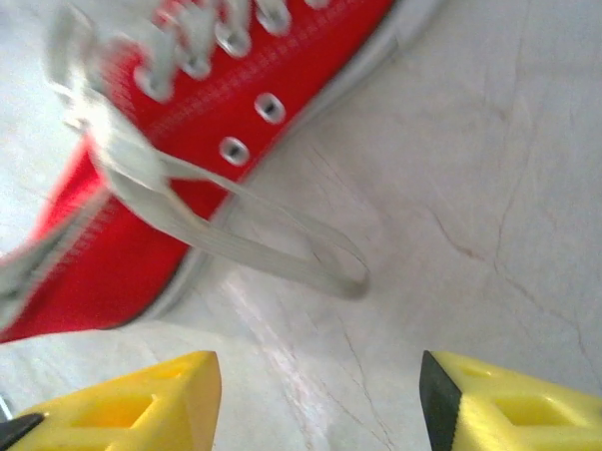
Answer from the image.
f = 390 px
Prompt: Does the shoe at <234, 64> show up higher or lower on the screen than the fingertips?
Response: Higher

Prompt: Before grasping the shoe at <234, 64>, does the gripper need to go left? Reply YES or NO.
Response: YES

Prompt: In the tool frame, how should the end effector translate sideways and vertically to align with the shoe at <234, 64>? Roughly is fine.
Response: 3 centimetres left / 6 centimetres up

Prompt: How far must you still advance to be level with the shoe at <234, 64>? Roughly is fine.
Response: Approx. 7 centimetres

